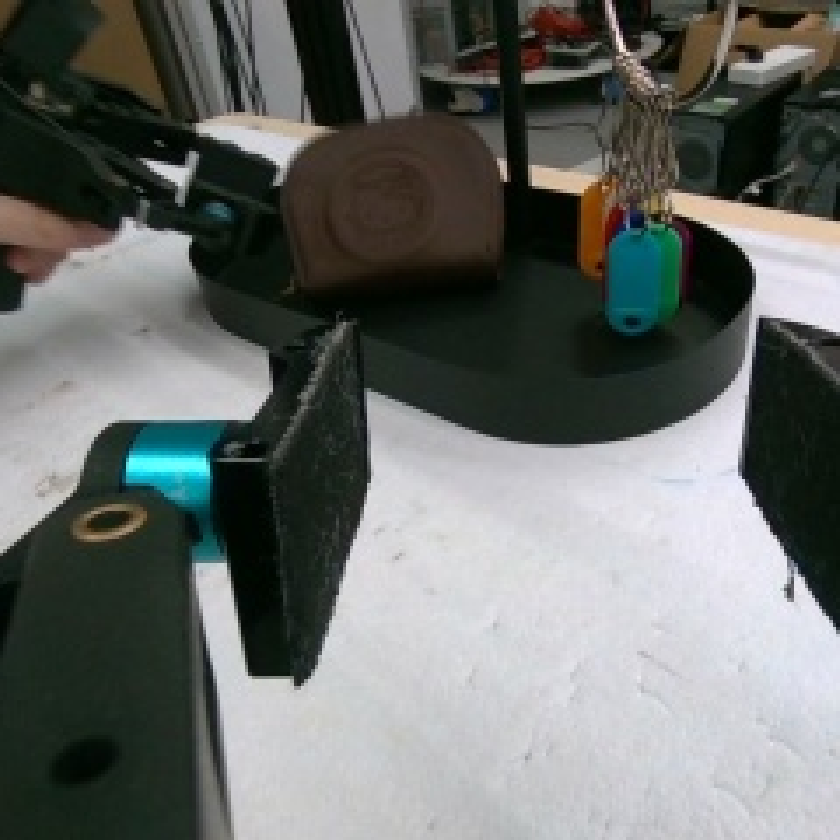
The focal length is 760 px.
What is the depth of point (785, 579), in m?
0.226
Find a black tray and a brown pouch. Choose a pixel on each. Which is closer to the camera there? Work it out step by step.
Black tray: pixel (624, 386), depth: about 26.8 cm
Brown pouch: pixel (390, 190), depth: about 35.3 cm
Depths: 26.8 < 35.3
Closer: black tray
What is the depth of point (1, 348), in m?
0.388
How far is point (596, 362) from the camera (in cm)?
32.3
